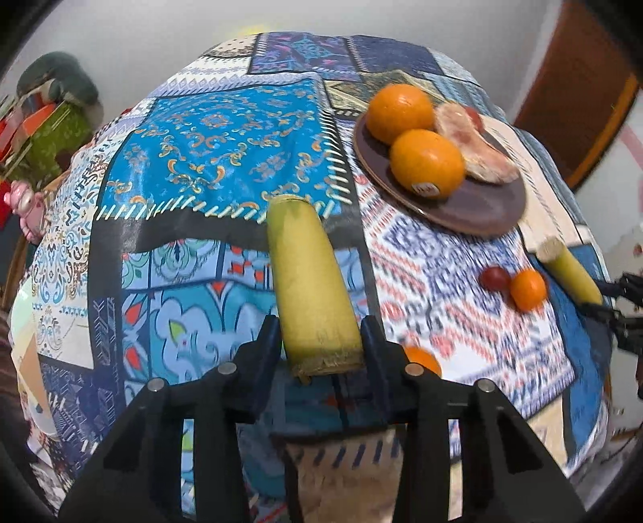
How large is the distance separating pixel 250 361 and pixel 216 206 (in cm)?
12.8

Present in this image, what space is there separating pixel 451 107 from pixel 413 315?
0.631ft

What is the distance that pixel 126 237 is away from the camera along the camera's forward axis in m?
0.147

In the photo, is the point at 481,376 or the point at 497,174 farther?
the point at 497,174

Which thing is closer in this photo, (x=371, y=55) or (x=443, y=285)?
(x=443, y=285)

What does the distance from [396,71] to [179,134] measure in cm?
39.5

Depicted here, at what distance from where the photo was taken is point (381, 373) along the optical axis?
0.075 meters

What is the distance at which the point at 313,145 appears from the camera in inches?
8.02

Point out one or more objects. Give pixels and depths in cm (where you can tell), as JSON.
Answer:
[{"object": "peeled pomelo segment", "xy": [470, 149], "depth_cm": 19.1}, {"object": "brown plate", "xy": [474, 205], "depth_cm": 19.1}, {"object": "mandarin", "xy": [422, 358]}, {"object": "wooden door", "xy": [579, 93]}]

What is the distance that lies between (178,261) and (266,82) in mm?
304

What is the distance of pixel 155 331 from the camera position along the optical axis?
0.435ft

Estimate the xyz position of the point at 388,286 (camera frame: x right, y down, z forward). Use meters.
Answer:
(0.042, 0.017, 0.152)

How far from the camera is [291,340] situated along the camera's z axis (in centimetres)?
9.9

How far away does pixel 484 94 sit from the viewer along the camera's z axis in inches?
14.94

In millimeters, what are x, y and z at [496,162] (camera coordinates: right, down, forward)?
(174, -97, 188)

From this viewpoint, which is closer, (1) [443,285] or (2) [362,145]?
(1) [443,285]

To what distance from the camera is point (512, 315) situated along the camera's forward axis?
141mm

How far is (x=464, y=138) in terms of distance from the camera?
0.617ft
